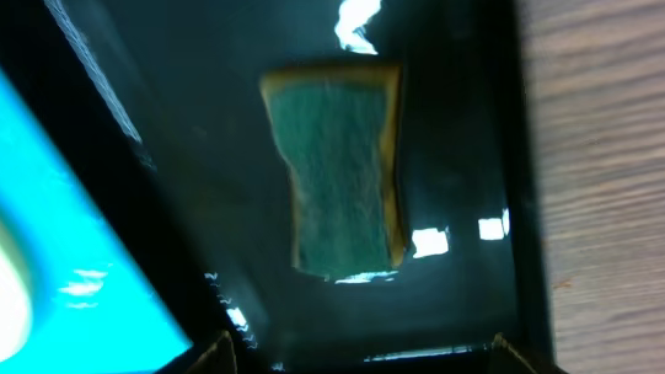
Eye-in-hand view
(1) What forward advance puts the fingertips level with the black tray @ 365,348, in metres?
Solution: 0.122
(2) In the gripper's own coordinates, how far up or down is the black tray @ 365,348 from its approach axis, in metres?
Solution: down: 0.116
